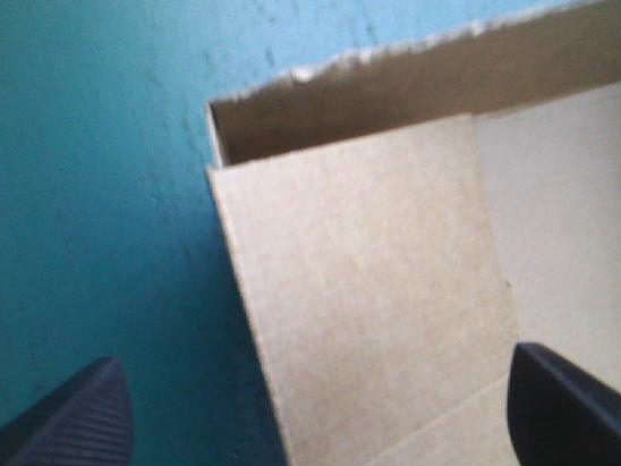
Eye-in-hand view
Input: How should I move, left or right, to get my gripper in line with the box at column 436, row 201?
Output: Confirmed: right.
Input: remaining end effector advance to the box at column 436, row 201 (cm)?
Output: I'd say 6.1 centimetres.
Input: In the gripper's frame of reference, is the box at column 436, row 201 up or down from the jaws' axis, and how much (cm)?
Output: Should be 2.4 centimetres up.
